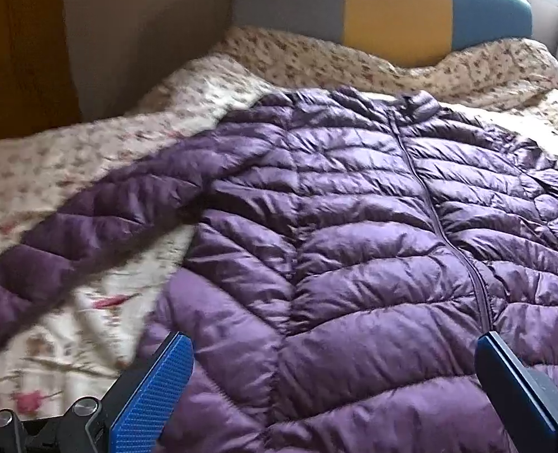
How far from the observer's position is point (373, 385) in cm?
17.3

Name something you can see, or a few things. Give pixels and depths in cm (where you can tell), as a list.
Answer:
- purple jacket [363, 269]: 24.0 cm
- flowered bedspread [27, 179]
- striped headboard [380, 6]: 91.5 cm

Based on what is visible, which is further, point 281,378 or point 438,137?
point 438,137

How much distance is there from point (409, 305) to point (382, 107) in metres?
0.387

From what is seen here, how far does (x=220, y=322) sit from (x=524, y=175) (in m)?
0.427

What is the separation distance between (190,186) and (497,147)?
42.6 centimetres

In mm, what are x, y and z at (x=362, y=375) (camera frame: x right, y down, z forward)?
(45, 84, 177)

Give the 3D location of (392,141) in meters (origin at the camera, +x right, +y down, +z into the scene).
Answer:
(0.151, -0.117, 0.440)

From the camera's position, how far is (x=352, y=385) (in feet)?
0.573

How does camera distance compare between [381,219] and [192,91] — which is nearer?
[381,219]

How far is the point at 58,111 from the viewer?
4.609 feet

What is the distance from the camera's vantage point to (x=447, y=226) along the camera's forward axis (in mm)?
310

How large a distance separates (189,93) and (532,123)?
0.882 meters

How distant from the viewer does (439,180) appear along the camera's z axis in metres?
0.368

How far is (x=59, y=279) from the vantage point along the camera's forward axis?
25.6 centimetres

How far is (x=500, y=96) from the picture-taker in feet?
3.043

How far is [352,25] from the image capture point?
95.3cm

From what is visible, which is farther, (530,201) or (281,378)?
(530,201)
